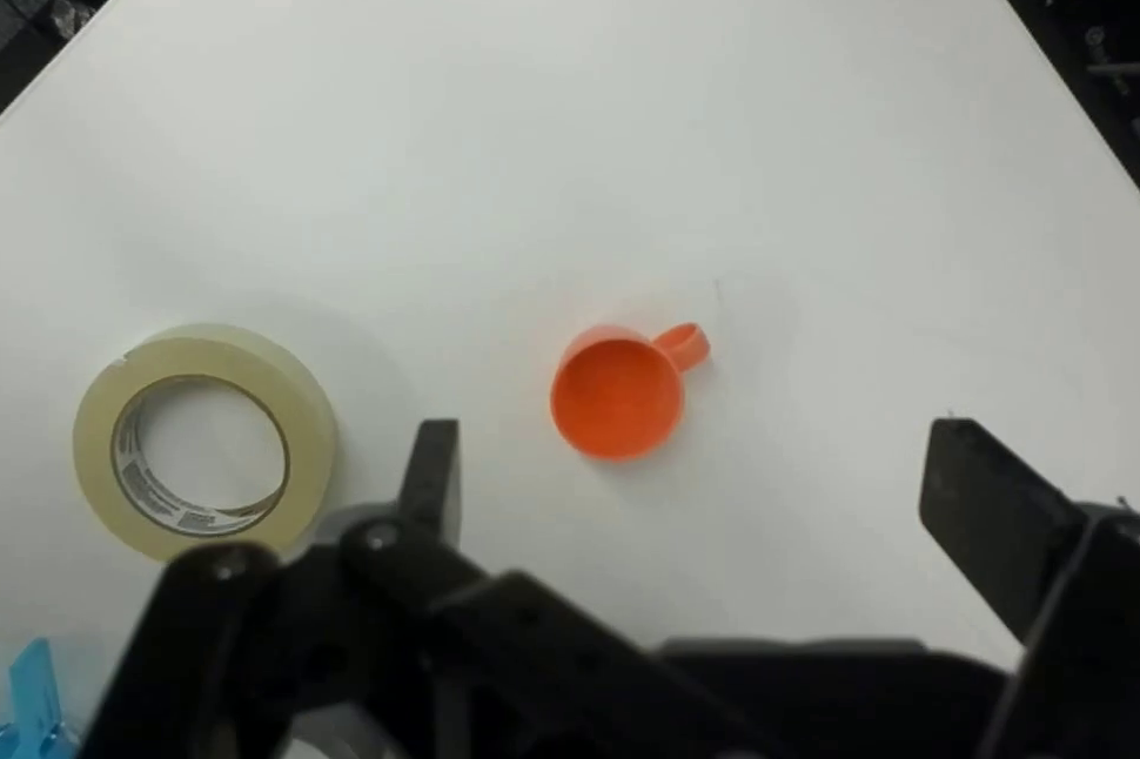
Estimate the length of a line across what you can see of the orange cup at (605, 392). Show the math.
Actual span ≈ 6.1 cm
Edges: (550, 394), (681, 391)
Apparent span = √((681 - 550)² + (394 - 391)²) = 131 px
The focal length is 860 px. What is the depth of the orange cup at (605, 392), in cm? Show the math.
Distance = focal length × actual span / apparent span = 860 × 6.1 / 131 = 40.0 cm
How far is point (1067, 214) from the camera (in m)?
0.412
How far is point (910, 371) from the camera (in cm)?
43.1
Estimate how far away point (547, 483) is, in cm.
44.0
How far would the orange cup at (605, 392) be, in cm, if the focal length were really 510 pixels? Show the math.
Distance = focal length × actual span / apparent span = 510 × 6.1 / 131 = 23.7 cm
